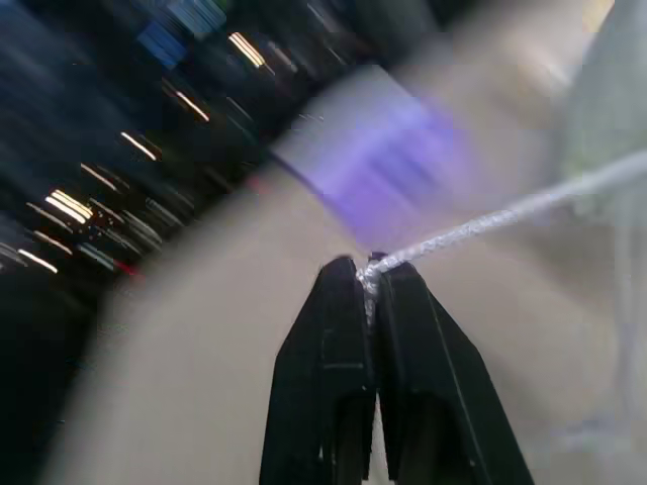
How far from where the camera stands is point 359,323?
6.9 cm

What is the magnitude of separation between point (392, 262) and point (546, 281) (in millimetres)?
145

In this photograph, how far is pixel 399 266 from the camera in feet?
0.276

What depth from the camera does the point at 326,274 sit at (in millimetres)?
84

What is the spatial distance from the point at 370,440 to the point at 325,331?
1.9cm

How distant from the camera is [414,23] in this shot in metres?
0.813

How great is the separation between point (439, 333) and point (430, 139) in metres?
0.257

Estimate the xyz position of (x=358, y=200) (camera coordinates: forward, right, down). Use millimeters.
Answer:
(297, 26, -32)

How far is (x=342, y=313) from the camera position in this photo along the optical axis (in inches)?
2.81

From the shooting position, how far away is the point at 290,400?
60 mm

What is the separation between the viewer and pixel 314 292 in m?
0.079

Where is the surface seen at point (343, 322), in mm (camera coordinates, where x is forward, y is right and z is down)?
(69, 3, 14)

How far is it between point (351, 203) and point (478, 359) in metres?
0.236

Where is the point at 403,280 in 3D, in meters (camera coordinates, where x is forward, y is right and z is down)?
(0.079, 0.016, 0.007)

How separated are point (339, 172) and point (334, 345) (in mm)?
250

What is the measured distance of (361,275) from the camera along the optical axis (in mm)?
86

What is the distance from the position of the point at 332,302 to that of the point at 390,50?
35.68 inches

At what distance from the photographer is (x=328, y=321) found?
0.070 metres
